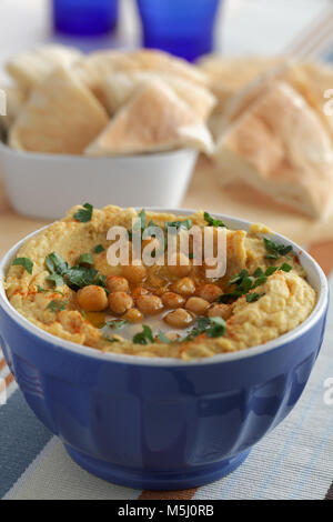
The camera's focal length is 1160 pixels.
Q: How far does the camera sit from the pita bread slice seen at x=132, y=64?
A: 747 millimetres
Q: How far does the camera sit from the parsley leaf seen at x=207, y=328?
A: 468 millimetres
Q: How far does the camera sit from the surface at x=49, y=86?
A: 699 millimetres
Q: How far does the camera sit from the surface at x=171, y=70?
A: 747 millimetres
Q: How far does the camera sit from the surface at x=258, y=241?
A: 515 millimetres
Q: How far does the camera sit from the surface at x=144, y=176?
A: 693 millimetres
